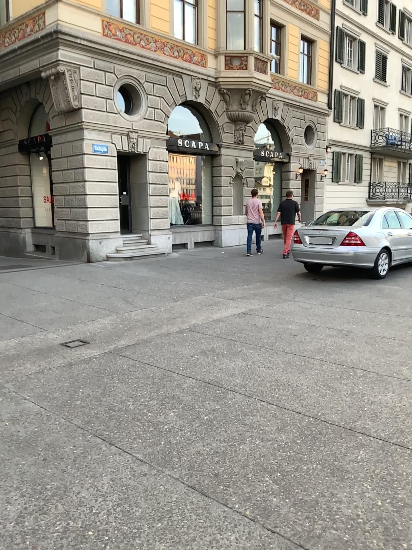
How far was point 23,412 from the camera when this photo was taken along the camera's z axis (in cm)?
335

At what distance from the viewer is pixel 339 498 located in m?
2.29

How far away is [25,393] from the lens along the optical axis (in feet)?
12.1

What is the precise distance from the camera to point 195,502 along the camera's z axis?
2.28 meters

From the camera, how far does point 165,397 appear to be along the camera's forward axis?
3.54m

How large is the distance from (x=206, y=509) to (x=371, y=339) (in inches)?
124

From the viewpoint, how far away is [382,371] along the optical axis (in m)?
3.94

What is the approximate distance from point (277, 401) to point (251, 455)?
0.79m

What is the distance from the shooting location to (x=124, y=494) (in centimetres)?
236

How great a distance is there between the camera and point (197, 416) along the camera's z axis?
10.5 ft

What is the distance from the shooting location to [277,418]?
315 centimetres

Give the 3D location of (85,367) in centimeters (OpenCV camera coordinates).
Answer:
(-112, 87, 422)

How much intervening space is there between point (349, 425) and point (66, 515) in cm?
183

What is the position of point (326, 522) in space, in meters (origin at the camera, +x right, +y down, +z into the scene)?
(0.55, 1.15, 2.12)

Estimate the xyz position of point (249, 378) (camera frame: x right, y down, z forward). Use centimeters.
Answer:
(36, 89, 392)
